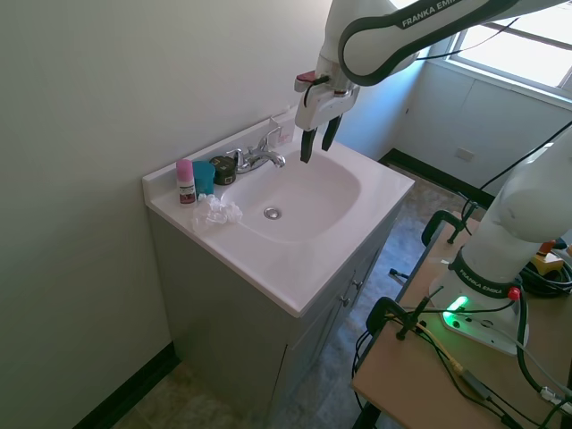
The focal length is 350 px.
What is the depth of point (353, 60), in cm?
54.7
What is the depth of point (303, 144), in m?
0.765
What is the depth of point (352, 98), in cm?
79.0
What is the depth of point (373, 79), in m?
0.556
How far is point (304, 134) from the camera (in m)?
0.746
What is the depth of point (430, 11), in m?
0.481
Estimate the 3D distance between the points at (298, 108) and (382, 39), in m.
0.208
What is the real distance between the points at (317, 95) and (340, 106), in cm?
11.6
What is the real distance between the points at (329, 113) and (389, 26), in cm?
23.7
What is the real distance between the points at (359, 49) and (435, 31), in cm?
10.6
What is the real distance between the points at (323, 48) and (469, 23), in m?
0.266
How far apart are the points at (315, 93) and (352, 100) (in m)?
0.168
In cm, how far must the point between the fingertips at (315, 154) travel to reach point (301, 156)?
4.9
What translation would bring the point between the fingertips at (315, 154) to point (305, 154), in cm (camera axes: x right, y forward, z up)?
-2.6, -4.7, -0.8
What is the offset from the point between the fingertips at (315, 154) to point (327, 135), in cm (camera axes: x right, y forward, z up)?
3.0, 0.4, 4.5
